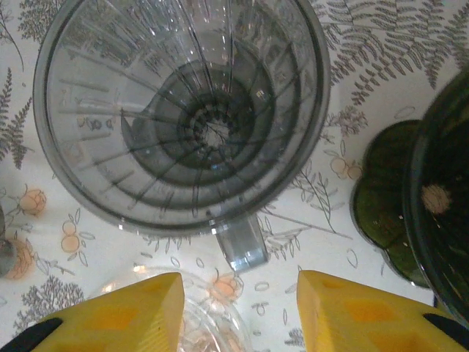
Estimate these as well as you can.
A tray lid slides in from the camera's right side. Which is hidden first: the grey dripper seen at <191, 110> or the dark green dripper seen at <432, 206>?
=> the dark green dripper
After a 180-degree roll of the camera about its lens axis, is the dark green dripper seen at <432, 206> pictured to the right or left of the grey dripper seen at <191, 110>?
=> left
